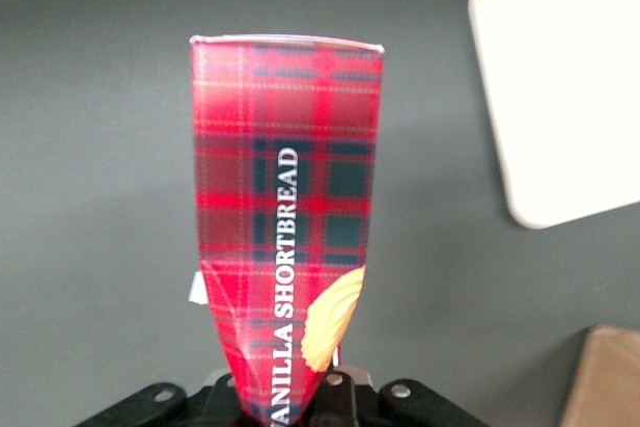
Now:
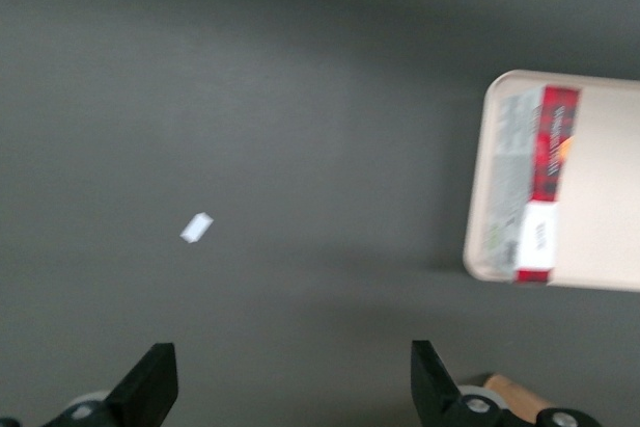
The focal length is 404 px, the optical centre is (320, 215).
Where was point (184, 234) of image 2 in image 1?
[191, 298]
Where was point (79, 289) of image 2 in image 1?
[111, 391]
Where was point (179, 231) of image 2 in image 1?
[186, 296]
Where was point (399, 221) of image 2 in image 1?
[421, 197]
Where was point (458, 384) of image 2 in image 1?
[557, 352]
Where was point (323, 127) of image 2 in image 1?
hidden
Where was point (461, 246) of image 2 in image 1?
[504, 198]
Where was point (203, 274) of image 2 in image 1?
hidden
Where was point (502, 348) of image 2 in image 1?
[595, 295]
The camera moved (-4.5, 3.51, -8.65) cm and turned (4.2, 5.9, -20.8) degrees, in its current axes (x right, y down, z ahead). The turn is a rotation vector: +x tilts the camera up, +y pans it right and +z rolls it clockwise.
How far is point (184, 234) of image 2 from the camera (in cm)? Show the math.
Match in image 1: (191, 298)
Lens distortion: small
Without the rotation = (191, 298) rotated by (-4.2, -5.9, 20.8) degrees = (114, 271)
Disparity in x = 114 - 184 = -70 px
Pixels from centre = 114 - 320 = -206 px
Depth = (focal length * move right - pixels from centre * move ahead) / disparity = (404 * (-4.5) - (-206) * (-8.65)) / (-70) = (-1818 - 1781.9) / (-70) = -3599.9 / (-70) = 51.4 cm
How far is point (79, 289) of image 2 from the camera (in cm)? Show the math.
Match in image 1: (111, 391)
Lens distortion: small
Without the rotation = (111, 391) rotated by (-4.2, -5.9, 20.8) degrees = (-13, 337)
Disparity in x = -13 - 79 = -92 px
Pixels from centre = -13 - 320 = -333 px
Depth = (focal length * move right - pixels from centre * move ahead) / disparity = (404 * (-4.5) - (-333) * (-8.65)) / (-92) = (-1818 - 2880.45) / (-92) = -4698.45 / (-92) = 51.1 cm
